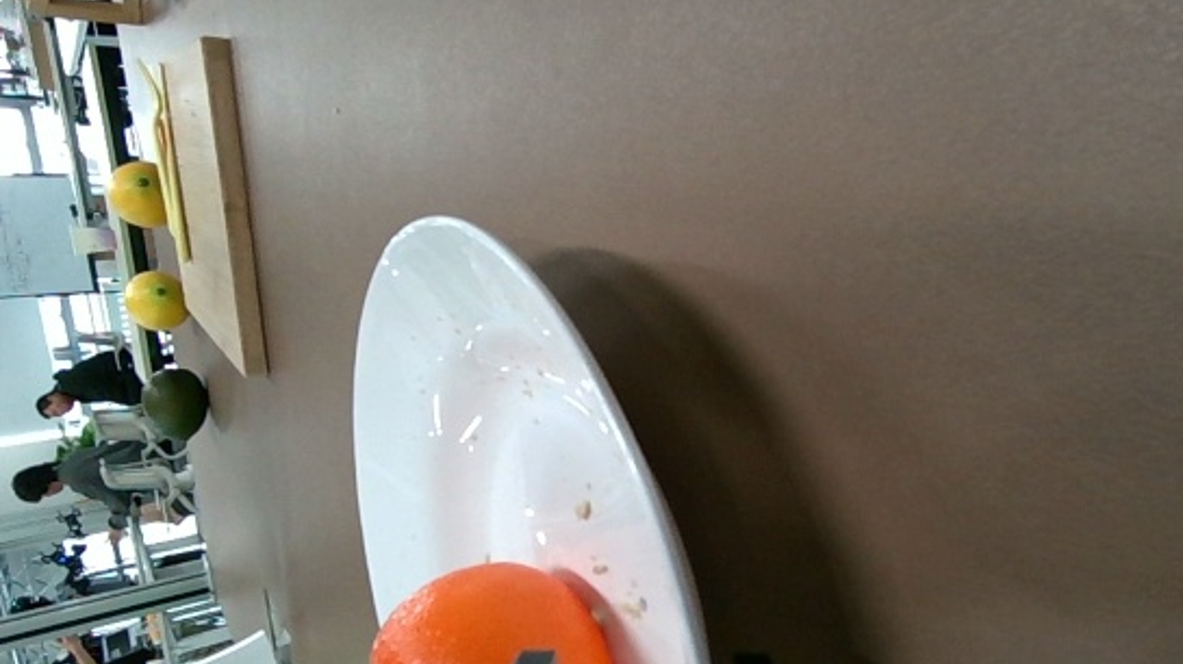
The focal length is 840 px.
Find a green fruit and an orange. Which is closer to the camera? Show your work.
Green fruit: pixel (176, 393), depth ~ 95.3 cm
Orange: pixel (446, 649), depth ~ 19.8 cm
Compare the depths: 19.8 < 95.3
Answer: orange
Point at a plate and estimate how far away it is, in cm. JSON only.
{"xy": [500, 454], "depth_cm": 26.5}
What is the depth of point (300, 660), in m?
0.711
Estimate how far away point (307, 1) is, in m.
0.398
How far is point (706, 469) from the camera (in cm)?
19.2
